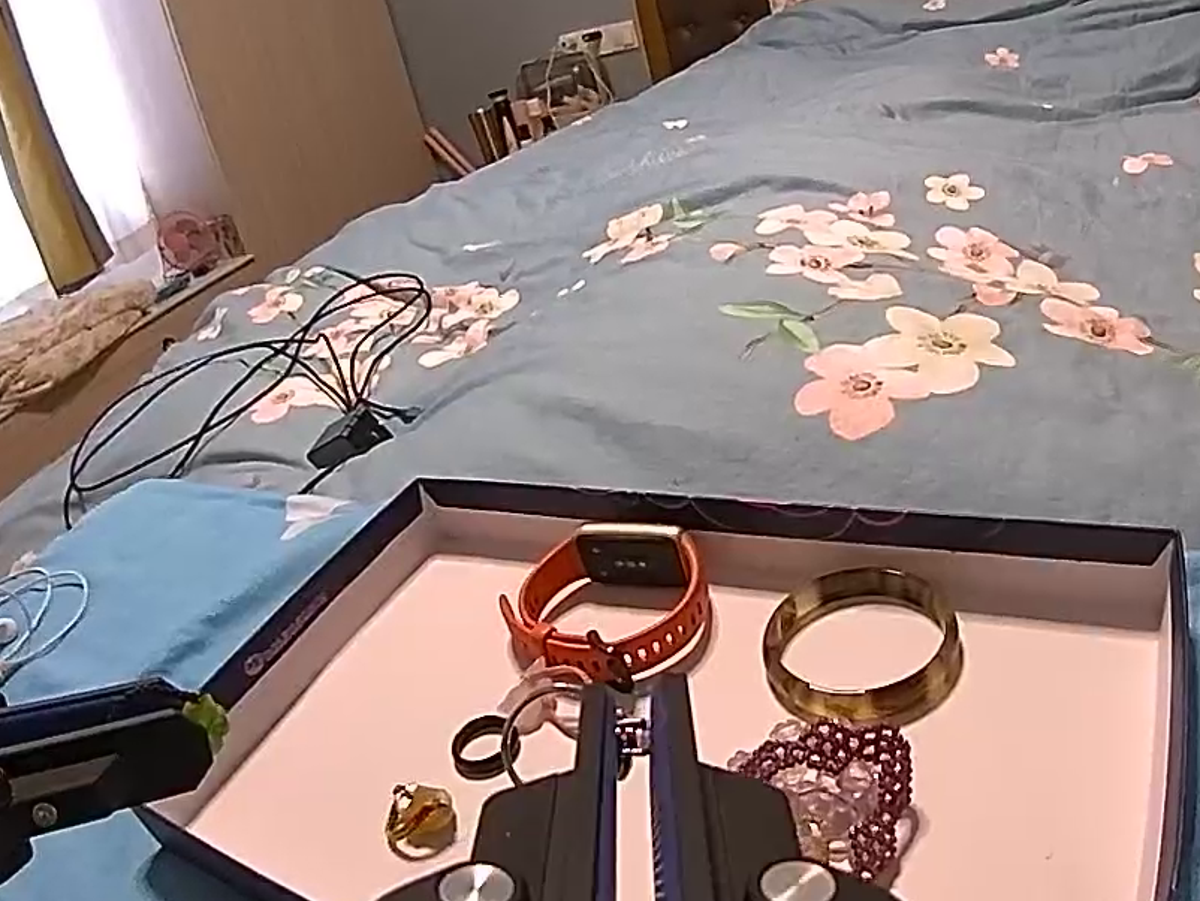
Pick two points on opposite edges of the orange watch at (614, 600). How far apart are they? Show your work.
Actual size ≈ 6.9 cm
Edges: (521, 647), (699, 558)
Apparent size = √((699 - 521)² + (647 - 558)²) = 199 px
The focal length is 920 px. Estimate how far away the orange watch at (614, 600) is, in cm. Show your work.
Depth = focal length · actual size / apparent size = 920 · 6.9 / 199 = 31.9 cm
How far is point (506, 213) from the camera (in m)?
1.220
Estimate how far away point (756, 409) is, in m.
0.540
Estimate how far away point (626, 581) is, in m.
0.337
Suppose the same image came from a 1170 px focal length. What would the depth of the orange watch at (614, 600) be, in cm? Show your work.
Depth = focal length · actual size / apparent size = 1170 · 6.9 / 199 = 40.6 cm
